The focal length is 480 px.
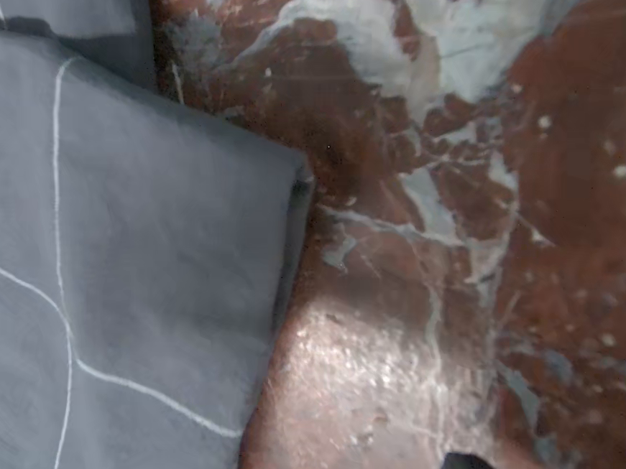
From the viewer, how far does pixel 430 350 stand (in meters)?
0.124

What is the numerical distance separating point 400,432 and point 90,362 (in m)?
0.089

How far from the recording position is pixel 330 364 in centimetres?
13.4

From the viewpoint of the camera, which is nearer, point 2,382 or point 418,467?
point 418,467

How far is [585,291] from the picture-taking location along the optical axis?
111 mm

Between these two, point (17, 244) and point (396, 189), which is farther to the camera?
point (17, 244)

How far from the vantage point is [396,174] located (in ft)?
0.386

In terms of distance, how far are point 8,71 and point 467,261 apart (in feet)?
0.429

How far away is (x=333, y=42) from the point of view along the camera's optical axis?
4.55 inches

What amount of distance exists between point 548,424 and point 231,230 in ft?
0.256

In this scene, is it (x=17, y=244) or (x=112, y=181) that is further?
(x=17, y=244)

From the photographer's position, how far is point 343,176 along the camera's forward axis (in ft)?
0.400

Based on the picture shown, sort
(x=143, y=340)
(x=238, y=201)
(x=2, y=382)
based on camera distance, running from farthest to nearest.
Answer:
(x=2, y=382)
(x=143, y=340)
(x=238, y=201)

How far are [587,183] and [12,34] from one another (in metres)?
0.149

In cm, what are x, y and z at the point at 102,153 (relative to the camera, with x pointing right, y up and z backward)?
(-5.7, 2.0, -12.0)

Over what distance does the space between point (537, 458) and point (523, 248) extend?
44 millimetres

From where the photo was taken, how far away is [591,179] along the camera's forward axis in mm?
106

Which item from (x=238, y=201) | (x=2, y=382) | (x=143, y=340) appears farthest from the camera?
(x=2, y=382)

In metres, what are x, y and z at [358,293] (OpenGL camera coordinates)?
(0.010, -0.013, -0.127)

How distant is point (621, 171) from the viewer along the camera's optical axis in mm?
104

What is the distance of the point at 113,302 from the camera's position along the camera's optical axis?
0.132 metres

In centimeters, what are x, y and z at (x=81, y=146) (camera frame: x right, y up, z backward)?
(-6.3, 2.2, -12.1)

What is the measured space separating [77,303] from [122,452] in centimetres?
4.7
